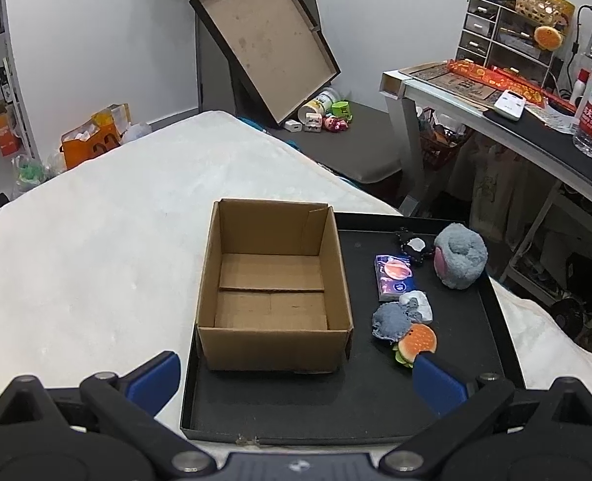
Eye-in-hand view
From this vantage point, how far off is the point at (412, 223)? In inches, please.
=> 22.9 inches.
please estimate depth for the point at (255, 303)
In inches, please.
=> 18.4 inches.
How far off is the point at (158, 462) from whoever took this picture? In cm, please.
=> 5.5 centimetres.
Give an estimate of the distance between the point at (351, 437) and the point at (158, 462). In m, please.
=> 0.333 metres.
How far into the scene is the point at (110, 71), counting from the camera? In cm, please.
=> 139.0 centimetres.
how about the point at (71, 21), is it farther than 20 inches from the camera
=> Yes.
